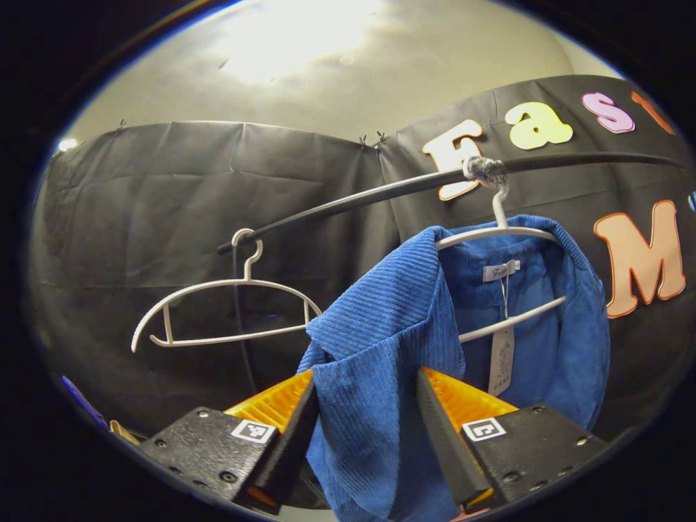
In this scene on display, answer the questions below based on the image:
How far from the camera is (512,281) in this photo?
0.172m

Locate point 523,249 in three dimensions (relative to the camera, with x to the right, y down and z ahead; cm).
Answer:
(16.8, -1.4, 17.5)

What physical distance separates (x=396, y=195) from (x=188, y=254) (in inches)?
22.76

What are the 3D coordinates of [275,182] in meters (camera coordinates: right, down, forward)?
(-0.248, -0.297, 0.710)

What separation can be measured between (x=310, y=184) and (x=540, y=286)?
76.9cm

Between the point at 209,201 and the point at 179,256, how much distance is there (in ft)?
0.668

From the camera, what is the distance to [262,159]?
0.706 m

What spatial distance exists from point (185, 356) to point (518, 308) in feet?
2.411

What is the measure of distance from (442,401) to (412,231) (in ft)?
2.642

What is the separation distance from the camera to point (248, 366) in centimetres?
31.1

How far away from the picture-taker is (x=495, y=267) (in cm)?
17.2

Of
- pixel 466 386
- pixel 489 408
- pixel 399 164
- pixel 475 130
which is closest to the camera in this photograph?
pixel 489 408

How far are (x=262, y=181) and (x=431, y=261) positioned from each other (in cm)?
70.9

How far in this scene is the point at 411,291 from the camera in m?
0.133

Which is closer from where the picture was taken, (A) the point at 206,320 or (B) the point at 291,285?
(A) the point at 206,320

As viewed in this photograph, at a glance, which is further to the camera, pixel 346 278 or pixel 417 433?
pixel 346 278

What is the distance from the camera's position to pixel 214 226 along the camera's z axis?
583 mm

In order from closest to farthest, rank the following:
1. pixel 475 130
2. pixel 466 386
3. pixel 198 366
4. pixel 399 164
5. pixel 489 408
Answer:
pixel 489 408
pixel 466 386
pixel 198 366
pixel 475 130
pixel 399 164

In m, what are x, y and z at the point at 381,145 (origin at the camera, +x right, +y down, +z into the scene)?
(0.154, -0.652, 1.009)

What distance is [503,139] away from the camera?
539 millimetres

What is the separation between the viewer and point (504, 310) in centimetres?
16.7

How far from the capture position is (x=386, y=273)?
0.463 ft

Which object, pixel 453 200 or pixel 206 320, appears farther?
pixel 453 200
